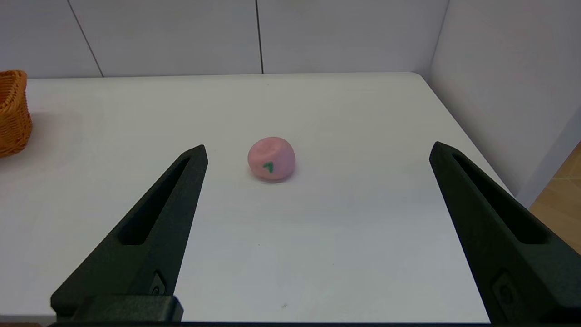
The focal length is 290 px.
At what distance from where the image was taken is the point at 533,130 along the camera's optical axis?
0.367 metres

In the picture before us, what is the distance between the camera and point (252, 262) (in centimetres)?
27.9

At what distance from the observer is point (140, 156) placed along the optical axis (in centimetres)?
42.2

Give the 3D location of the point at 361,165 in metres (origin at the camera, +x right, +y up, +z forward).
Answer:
(0.094, 0.000, 0.390)

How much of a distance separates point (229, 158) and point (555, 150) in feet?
1.323

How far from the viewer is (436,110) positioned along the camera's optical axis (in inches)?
19.59

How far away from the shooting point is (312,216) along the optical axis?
322 mm

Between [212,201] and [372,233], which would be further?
[212,201]

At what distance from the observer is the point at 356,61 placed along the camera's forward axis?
0.635 metres

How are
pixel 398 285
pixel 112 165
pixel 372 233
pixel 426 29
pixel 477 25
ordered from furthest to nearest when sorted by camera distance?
1. pixel 426 29
2. pixel 477 25
3. pixel 112 165
4. pixel 372 233
5. pixel 398 285

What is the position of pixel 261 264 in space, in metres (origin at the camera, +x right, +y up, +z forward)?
(-0.028, -0.094, 0.277)

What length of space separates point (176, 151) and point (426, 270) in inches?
13.90

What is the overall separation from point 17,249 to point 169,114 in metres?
0.291

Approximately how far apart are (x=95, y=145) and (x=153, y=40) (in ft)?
0.942

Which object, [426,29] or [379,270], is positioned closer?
[379,270]

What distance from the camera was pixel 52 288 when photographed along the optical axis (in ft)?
0.865

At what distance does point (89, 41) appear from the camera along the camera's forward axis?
2.037 ft

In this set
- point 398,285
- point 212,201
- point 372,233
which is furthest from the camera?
point 212,201

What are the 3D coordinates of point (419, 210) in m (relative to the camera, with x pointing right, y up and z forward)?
(0.142, -0.049, 0.323)

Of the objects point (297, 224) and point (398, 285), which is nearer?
point (398, 285)

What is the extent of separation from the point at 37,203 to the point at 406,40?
0.673 metres

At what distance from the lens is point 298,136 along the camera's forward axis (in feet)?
1.474

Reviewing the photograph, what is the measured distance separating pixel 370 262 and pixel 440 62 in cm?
50.3
